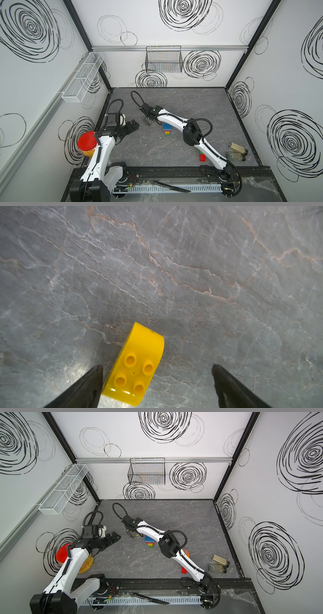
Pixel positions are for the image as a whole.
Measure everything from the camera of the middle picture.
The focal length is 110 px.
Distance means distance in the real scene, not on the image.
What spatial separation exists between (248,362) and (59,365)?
20.4cm

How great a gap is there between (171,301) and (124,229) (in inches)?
3.03

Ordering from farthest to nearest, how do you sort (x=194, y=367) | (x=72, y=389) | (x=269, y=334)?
(x=269, y=334)
(x=194, y=367)
(x=72, y=389)

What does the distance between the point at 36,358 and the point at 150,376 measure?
9.3cm

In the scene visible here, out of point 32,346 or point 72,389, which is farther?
point 32,346

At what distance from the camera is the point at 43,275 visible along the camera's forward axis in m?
0.091

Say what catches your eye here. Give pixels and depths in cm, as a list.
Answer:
- yellow dome (138, 363): 9.2 cm

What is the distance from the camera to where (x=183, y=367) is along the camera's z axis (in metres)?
0.122

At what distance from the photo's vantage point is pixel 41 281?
0.298 ft

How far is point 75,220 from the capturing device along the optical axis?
0.095 m

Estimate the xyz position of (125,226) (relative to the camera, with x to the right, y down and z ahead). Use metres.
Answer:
(-0.031, -0.069, 0.105)

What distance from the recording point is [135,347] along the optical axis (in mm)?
92

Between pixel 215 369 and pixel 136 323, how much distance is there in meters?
0.078

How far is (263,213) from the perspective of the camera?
143 mm

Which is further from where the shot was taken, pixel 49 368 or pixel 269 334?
pixel 269 334

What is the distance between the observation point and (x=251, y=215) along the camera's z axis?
0.139 meters

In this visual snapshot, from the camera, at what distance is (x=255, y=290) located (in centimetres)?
14.3

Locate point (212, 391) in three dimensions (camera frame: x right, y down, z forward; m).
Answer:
(0.063, 0.092, 0.131)
